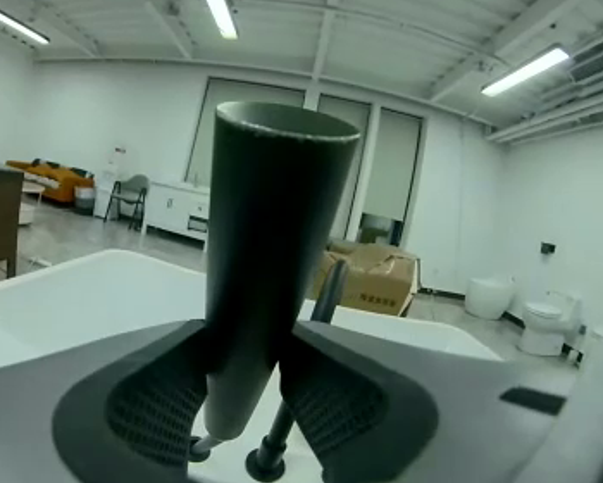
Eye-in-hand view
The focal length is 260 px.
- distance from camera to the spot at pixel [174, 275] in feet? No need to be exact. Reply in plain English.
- I'd estimate 3 feet.
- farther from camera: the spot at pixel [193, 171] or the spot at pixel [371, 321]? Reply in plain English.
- The spot at pixel [193, 171] is further.
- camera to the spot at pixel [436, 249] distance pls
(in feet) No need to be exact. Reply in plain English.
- 13 feet.
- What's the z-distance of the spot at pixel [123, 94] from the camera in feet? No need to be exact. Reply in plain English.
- I'd estimate 10 feet.
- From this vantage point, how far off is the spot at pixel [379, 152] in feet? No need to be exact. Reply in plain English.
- It's 13 feet away.
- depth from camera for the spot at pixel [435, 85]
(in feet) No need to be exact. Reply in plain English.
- Estimated at 11 feet.
